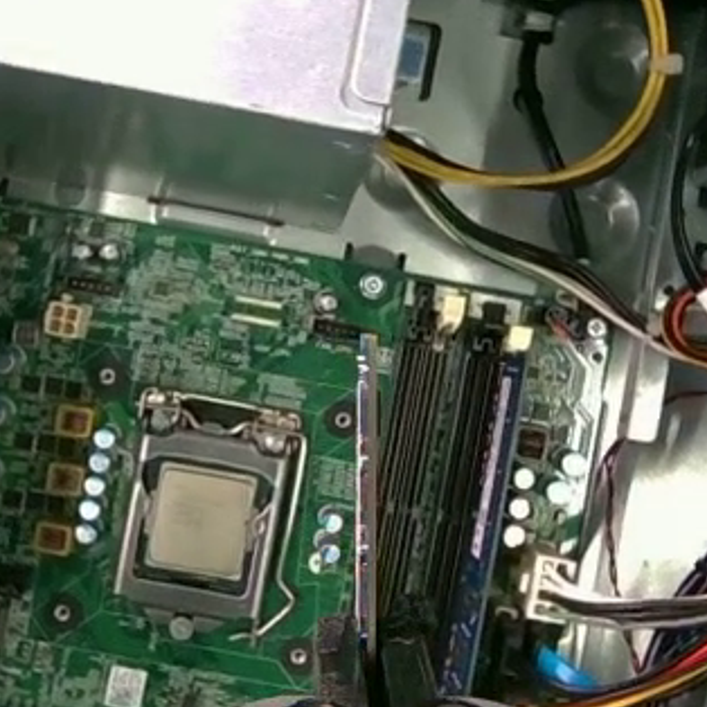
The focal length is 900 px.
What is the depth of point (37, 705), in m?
0.278
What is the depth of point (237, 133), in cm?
16.2
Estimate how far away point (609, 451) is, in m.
0.294
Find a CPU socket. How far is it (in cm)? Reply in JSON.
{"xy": [219, 462], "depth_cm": 27.6}
